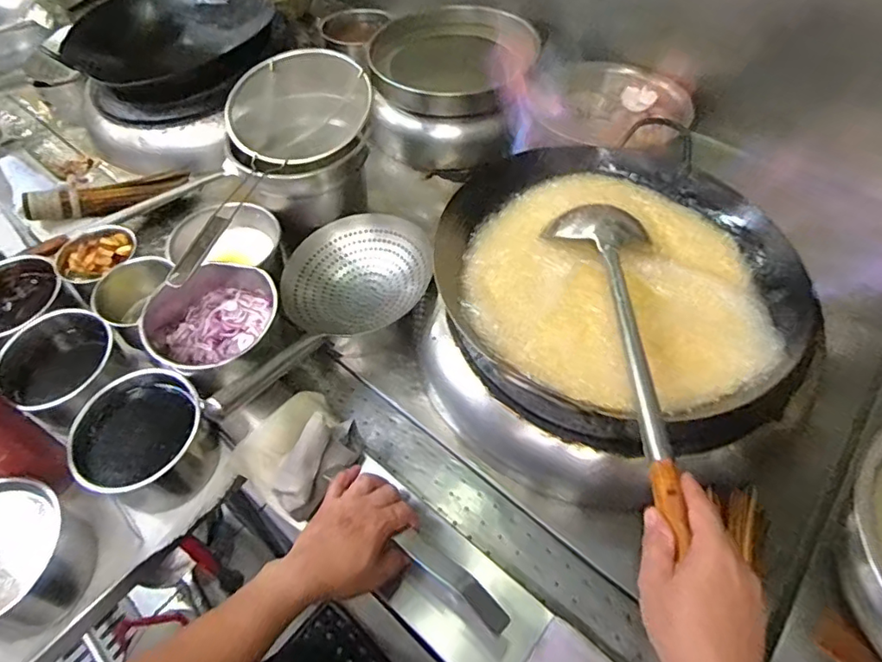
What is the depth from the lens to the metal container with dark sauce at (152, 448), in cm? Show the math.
Edges: (67, 444), (221, 444)
Physical size across the view ≈ 20.1 cm
Size in pixels = 221 - 67 = 154 px
Focal length ≈ 560 px
Distance = focal length × physical size / size in pixels = 560 × 20.1 / 154 = 73.1 cm
